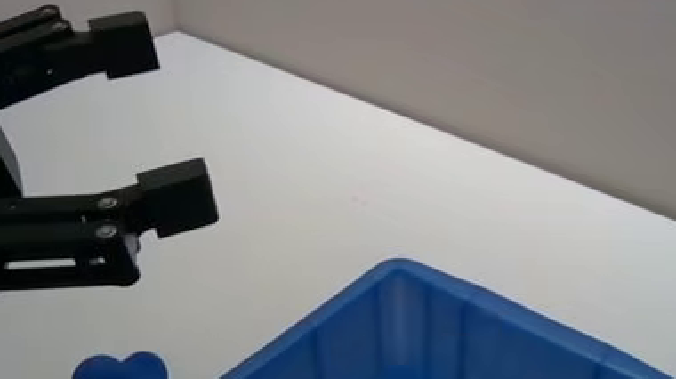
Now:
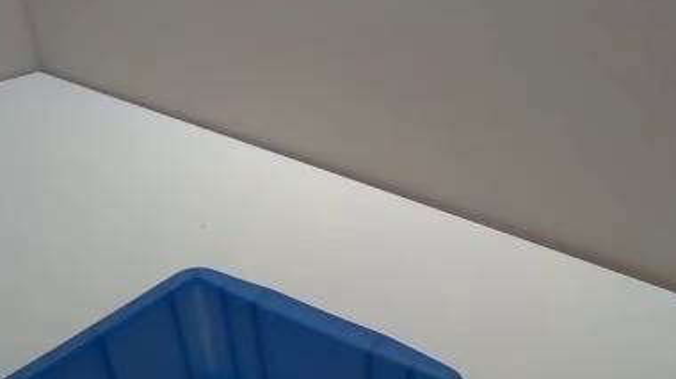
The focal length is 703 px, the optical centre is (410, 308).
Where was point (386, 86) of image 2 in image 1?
[563, 61]
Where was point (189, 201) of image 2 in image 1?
[346, 175]
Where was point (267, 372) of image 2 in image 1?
[466, 371]
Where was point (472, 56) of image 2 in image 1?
[669, 32]
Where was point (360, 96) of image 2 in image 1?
[530, 71]
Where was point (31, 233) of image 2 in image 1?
hidden
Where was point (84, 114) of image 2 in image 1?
[228, 78]
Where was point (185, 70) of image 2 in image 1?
[335, 35]
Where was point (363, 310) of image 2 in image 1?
[544, 303]
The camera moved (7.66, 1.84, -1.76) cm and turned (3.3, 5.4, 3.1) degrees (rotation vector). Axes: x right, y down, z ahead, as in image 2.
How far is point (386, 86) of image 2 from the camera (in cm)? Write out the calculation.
In image 1: (563, 61)
Lens distortion: small
Corrected for the turn = (563, 61) rotated by (-3.3, -5.4, -3.1) degrees = (481, 103)
Disparity in x = 481 - 386 = 95 px
Pixels from centre = 481 - 410 = 71 px
Depth = (focal length · move right - pixels from centre · move ahead) / disparity = (703 · 7.66 - 71 · (-1.76)) / 95 = (5384.98 - (-124.96)) / 95 = 5509.94 / 95 = 58.0 cm
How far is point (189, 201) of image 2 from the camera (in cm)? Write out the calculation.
In image 1: (346, 175)
Lens distortion: small
Corrected for the turn = (346, 175) rotated by (-3.3, -5.4, -3.1) degrees = (273, 220)
Disparity in x = 273 - 189 = 84 px
Pixels from centre = 273 - 410 = -137 px
Depth = (focal length · move right - pixels from centre · move ahead) / disparity = (703 · 7.66 - (-137) · (-1.76)) / 84 = (5384.98 - 241.12) / 84 = 5143.86 / 84 = 61.2 cm
